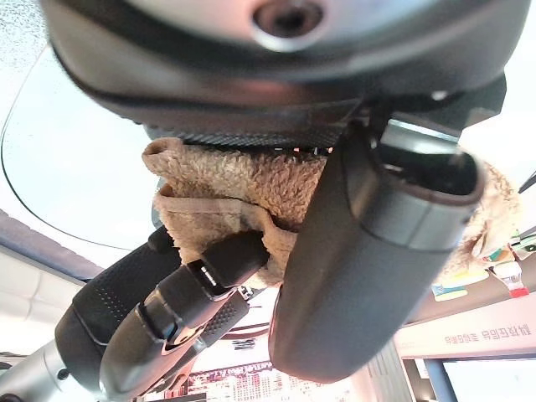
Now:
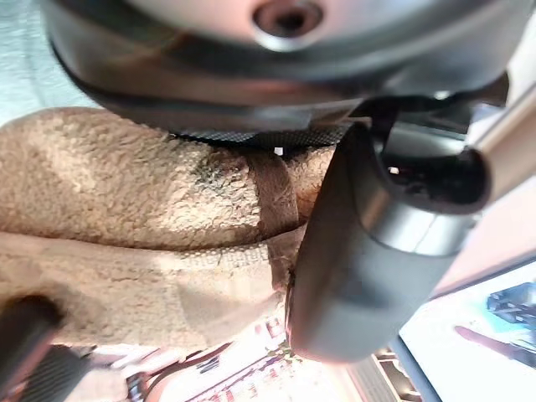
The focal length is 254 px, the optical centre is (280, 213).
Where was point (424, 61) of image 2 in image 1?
on the gripper
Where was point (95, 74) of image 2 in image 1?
on the gripper
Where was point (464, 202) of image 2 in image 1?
on the gripper
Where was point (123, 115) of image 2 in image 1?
on the gripper
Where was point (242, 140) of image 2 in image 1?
on the gripper
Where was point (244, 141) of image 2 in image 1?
on the gripper
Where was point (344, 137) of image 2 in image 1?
on the gripper
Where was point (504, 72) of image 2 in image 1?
on the gripper
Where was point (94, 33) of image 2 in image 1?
on the gripper
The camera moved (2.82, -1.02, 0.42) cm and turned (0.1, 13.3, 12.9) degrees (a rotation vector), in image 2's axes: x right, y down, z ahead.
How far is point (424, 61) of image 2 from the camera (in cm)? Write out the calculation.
In image 1: it moves with the camera, so can't triangulate
Estimated depth ~ 5.1 cm
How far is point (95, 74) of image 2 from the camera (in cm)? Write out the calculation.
In image 1: it moves with the camera, so can't triangulate
Estimated depth ~ 5.5 cm
